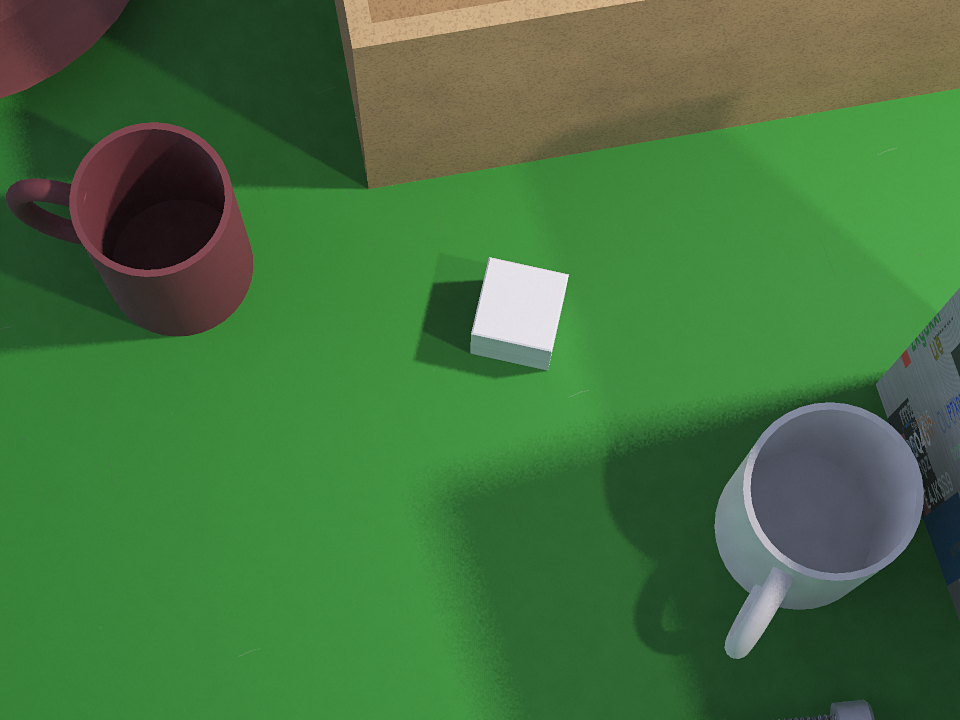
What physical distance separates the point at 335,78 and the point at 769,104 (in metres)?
0.21

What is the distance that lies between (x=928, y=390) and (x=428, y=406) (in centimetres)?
22.6

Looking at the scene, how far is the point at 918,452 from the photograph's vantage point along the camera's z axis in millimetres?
915

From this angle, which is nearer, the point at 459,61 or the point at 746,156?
the point at 459,61

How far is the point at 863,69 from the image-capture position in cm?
93.8

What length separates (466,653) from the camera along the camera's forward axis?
0.92m

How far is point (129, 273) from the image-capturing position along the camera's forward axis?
2.818 ft

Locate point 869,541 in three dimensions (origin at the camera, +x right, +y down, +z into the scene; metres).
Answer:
(0.175, 0.082, 0.931)

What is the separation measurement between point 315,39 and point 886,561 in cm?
37.1

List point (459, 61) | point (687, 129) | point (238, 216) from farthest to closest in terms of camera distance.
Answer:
point (687, 129) → point (238, 216) → point (459, 61)

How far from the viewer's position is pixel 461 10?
0.81 meters

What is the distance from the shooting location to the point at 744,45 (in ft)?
2.89

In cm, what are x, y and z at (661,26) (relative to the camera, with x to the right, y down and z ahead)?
(7.4, -13.6, 84.4)

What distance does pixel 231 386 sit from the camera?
948 mm

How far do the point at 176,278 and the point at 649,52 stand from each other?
22.0 cm

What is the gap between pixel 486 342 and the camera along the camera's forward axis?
0.93 meters
